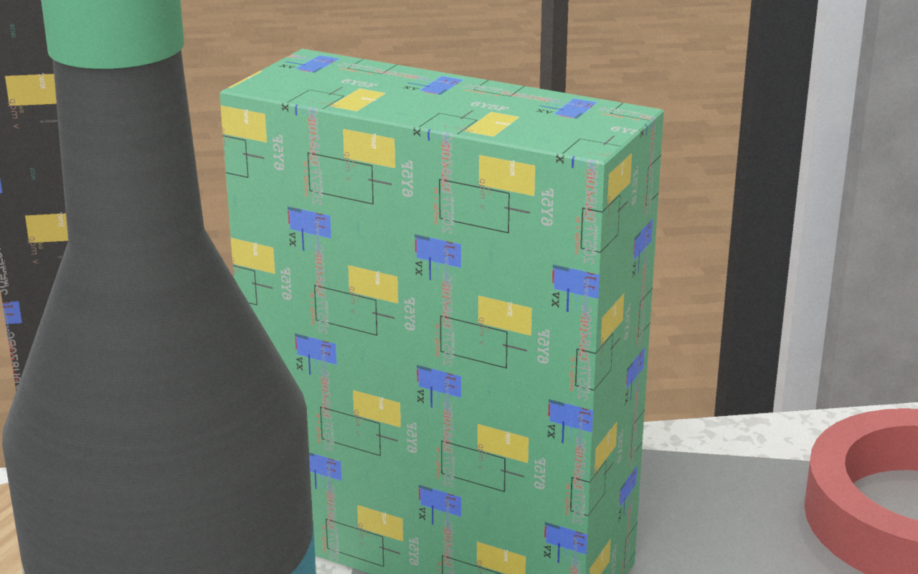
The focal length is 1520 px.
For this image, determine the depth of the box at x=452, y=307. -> 549 mm
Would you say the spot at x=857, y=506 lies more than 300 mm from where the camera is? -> yes
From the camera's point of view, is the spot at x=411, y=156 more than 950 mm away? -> no
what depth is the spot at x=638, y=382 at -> 582 mm
